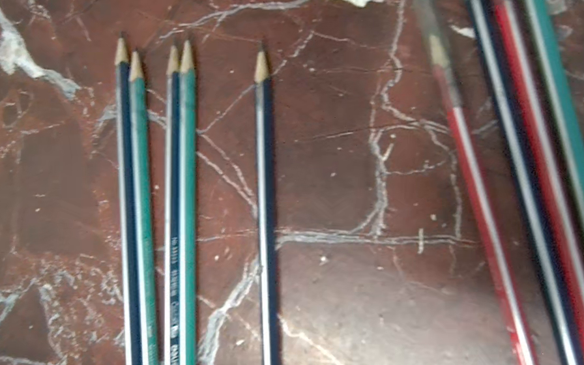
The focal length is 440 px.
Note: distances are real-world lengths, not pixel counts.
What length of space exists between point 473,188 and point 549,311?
0.155 feet

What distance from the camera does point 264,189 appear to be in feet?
0.635

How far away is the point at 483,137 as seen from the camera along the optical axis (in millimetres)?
165

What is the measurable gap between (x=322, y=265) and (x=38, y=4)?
209 millimetres

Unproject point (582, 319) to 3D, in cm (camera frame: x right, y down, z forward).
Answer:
(10.0, 4.3, 14.8)

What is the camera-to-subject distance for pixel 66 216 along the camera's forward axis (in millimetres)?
243

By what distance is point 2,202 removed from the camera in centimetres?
26.1

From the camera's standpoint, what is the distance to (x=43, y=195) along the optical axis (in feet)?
0.818

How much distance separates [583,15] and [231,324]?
186 mm

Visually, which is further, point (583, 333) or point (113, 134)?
point (113, 134)

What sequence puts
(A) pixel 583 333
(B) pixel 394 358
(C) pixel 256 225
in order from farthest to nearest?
(C) pixel 256 225
(B) pixel 394 358
(A) pixel 583 333

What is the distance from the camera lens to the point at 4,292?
0.853 ft

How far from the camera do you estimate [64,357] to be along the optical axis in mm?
244

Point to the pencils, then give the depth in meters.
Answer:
[180,233], 0.210 meters

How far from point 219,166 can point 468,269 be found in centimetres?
11.6

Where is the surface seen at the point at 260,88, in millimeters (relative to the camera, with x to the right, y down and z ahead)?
(-13, -39, 193)

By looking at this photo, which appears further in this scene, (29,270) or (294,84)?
(29,270)

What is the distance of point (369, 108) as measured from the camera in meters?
0.181
